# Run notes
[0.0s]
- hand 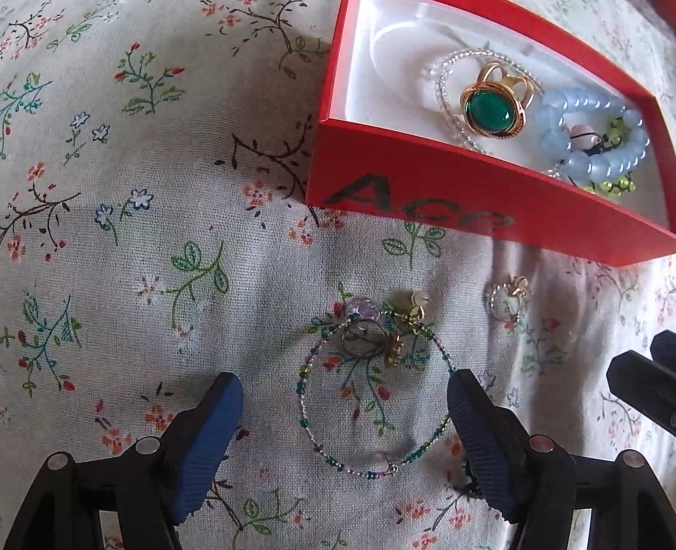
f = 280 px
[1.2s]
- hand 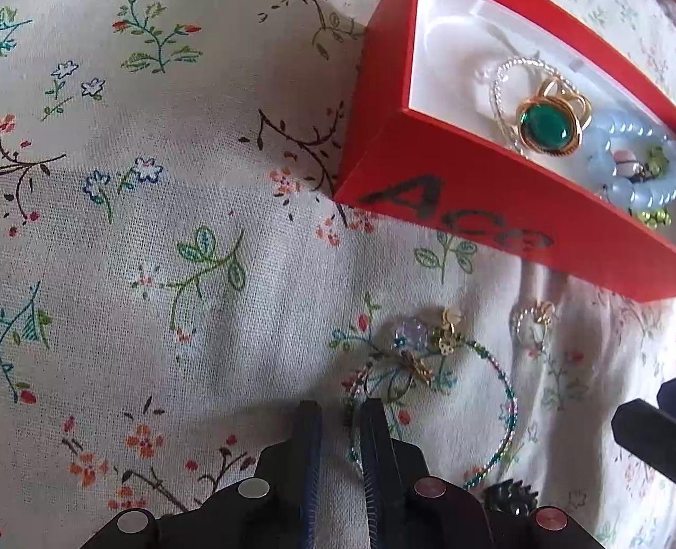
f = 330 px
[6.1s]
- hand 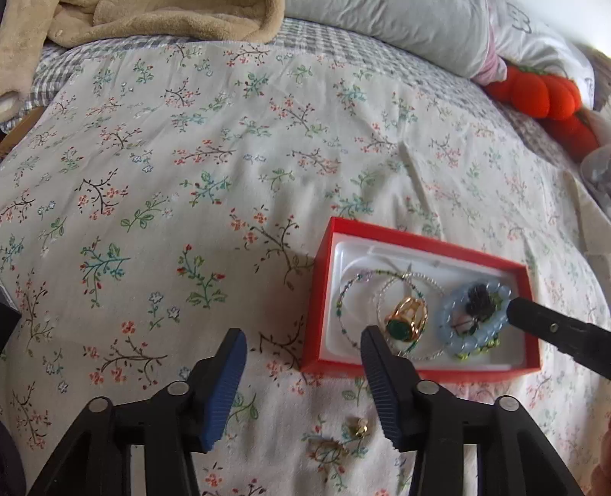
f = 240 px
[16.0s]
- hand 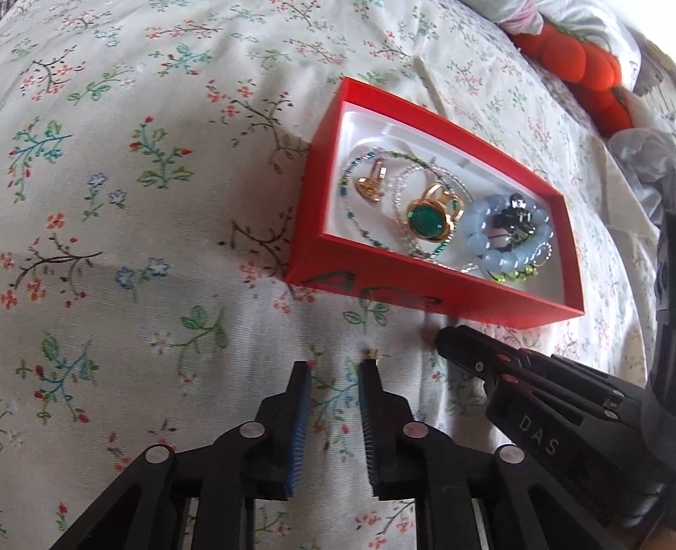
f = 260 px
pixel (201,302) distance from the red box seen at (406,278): 8.8 centimeters.
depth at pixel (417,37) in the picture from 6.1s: 45.4 centimeters.
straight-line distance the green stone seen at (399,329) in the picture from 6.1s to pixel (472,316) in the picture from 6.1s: 6.6 centimeters.
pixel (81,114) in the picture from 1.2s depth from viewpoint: 9.9 centimeters.
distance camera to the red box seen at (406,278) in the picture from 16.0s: 12.8 centimeters.
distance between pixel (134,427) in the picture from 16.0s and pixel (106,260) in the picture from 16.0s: 7.3 centimeters.
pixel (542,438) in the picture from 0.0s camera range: 6.9 centimeters.
